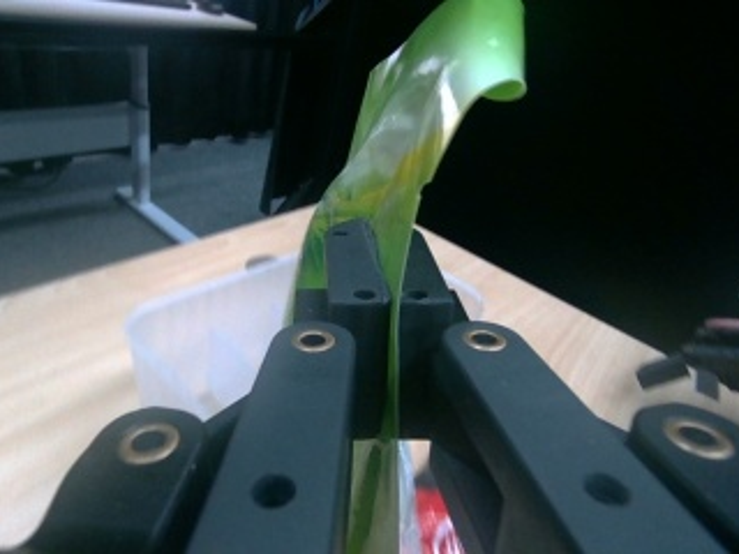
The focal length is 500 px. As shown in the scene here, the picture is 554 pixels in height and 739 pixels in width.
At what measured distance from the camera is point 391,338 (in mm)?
85

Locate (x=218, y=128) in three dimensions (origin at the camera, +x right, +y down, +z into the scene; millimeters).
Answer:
(-782, -767, 2537)

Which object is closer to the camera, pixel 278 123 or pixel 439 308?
pixel 439 308

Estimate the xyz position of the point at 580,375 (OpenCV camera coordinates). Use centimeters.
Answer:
(20.3, 9.5, 49.8)

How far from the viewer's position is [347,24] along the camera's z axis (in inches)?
52.51

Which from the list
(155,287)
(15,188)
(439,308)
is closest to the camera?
(439,308)

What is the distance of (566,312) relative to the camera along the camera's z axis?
0.595 metres

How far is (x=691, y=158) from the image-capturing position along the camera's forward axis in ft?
2.542

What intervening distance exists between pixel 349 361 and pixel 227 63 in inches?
104.51

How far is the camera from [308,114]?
5.256 ft

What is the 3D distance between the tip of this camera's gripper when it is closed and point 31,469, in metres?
0.291

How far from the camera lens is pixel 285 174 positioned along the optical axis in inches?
67.07

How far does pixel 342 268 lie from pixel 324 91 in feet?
5.090

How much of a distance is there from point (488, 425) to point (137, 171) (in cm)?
195.5

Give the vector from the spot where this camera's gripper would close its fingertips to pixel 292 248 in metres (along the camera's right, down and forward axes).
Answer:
(-0.088, -0.029, 0.469)

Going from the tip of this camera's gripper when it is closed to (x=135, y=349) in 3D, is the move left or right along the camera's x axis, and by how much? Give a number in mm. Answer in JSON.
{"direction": "left", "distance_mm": 129}

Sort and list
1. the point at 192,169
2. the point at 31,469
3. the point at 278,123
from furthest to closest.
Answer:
the point at 192,169
the point at 278,123
the point at 31,469

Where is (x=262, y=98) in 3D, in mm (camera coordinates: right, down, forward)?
(-585, -971, 2685)

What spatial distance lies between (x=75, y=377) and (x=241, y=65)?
2457 mm

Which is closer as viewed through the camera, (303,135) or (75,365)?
(75,365)

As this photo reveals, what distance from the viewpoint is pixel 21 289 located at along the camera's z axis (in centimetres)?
133.1

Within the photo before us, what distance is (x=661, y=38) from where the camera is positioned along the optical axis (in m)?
0.765

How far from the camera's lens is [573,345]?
0.541m

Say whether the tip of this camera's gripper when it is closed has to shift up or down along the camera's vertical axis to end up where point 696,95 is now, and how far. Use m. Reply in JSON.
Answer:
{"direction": "up", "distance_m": 0.259}

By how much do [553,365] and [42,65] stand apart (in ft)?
6.602

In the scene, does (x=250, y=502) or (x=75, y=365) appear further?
(x=75, y=365)

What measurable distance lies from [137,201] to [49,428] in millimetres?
1683
